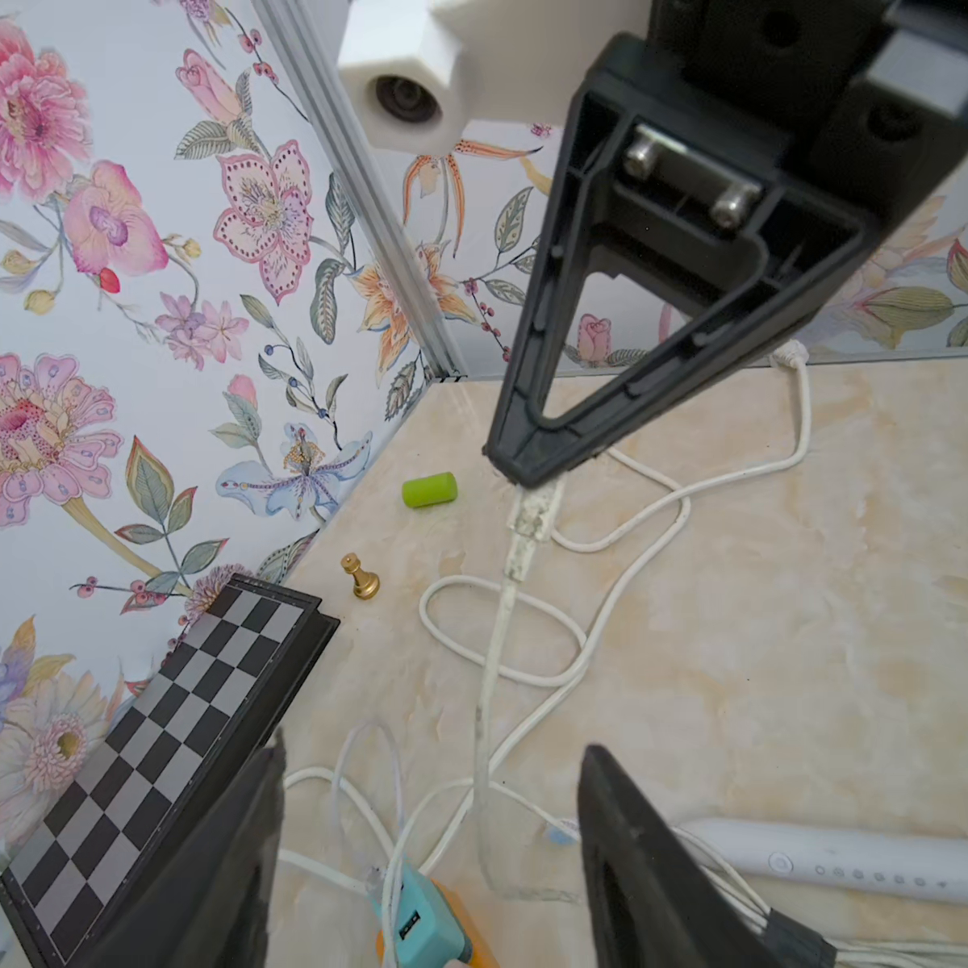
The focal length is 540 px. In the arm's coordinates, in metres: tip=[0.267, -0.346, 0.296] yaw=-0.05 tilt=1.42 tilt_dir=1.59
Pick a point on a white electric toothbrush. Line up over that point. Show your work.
White electric toothbrush: pixel (933, 869)
Spot straight below the gripper: below the picture
Offset right in the picture ≈ 0.131 m
Offset up in the picture ≈ 0.052 m
Picture right, in the arm's axes = (cos(yaw), sin(yaw)) = (cos(-0.05), sin(-0.05)) = (0.999, -0.050)
Picture up, in the arm's axes = (-sin(yaw), cos(yaw)) = (0.050, 0.999)
Move = offset right · picture right + offset up · picture up = 0.131 · (0.999, -0.050) + 0.052 · (0.050, 0.999) = (0.133, 0.045) m
New position = tip + move = (0.267, -0.346) + (0.133, 0.045) = (0.400, -0.301) m
Distance to move = √(0.133² + 0.045²) = 0.140 m
Lined up before the move (within 0.02 m)? 0.140 ≥ 0.02, so no
